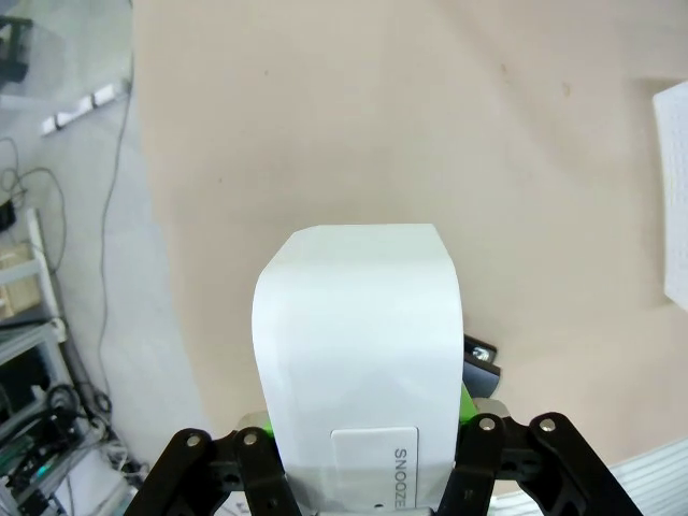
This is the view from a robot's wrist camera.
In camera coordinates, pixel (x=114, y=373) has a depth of 56 in.
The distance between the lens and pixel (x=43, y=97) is 48 in.
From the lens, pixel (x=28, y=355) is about 47 in away.
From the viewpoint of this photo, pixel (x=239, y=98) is 12 in away.
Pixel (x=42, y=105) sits 48 in from the camera.
